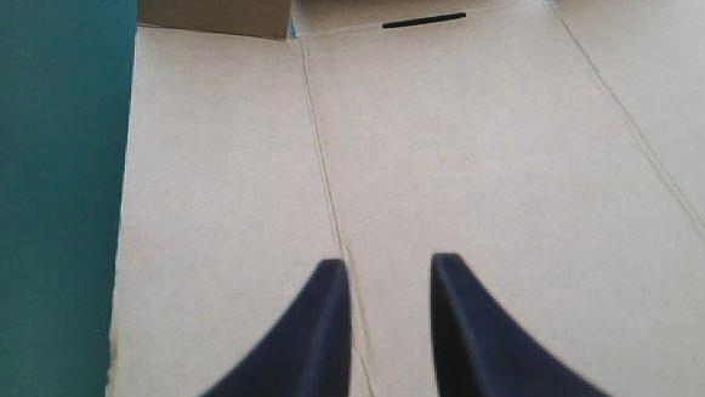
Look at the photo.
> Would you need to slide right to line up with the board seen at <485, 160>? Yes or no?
yes
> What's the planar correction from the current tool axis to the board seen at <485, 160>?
right 2.3 in / down 2.2 in
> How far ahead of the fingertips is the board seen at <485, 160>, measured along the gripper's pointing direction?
8.3 in
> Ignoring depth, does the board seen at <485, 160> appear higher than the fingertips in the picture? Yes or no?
yes
